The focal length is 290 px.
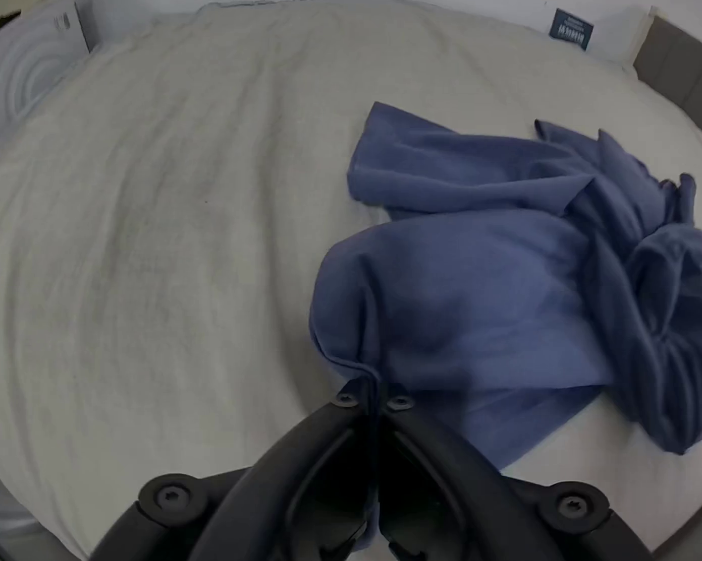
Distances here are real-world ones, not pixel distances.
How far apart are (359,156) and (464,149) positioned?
2.99 inches

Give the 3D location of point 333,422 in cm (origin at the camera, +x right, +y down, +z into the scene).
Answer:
(-0.6, 4.2, 7.9)

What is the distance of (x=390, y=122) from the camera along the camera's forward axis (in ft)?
0.64

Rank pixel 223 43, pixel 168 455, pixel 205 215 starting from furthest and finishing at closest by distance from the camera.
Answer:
pixel 223 43 > pixel 205 215 > pixel 168 455

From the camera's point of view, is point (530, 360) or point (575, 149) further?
point (575, 149)

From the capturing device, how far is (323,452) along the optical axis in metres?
0.07

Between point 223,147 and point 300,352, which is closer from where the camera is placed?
point 300,352

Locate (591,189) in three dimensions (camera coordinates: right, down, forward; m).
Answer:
(0.157, -0.057, 0.137)

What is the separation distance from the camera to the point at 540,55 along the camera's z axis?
35.8 cm

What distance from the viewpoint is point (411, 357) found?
0.12 meters

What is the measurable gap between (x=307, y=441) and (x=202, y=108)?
0.28 metres

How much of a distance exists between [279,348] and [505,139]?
20.2 centimetres

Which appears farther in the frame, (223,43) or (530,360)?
(223,43)

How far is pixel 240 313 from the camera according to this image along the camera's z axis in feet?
0.45

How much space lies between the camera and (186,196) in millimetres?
170

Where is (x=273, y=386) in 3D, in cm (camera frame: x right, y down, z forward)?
(-3.5, 4.7, 12.1)

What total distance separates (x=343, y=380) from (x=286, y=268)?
0.06m

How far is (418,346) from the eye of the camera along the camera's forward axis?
0.12 metres

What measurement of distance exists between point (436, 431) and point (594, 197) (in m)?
0.18

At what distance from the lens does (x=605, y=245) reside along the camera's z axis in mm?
127

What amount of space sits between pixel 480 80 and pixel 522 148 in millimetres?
161

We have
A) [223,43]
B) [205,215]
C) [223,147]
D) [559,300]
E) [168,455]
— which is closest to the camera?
[168,455]

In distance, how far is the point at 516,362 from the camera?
0.392ft
